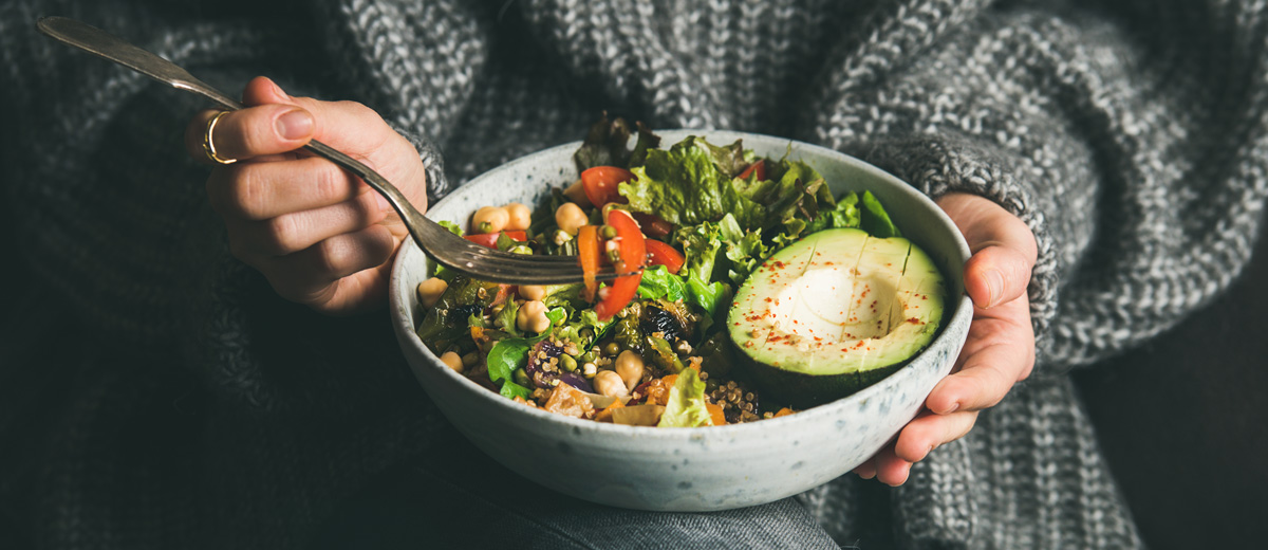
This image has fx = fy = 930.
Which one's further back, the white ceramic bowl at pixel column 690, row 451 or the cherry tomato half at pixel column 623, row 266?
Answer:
the cherry tomato half
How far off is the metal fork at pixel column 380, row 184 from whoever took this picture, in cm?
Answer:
29.8 centimeters
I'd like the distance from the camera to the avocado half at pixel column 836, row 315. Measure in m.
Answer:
0.317 meters
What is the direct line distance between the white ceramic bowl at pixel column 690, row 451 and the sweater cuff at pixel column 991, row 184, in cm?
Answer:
18.8 centimeters
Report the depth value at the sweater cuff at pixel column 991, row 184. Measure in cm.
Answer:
36.4 centimeters
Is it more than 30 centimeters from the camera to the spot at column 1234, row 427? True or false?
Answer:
true
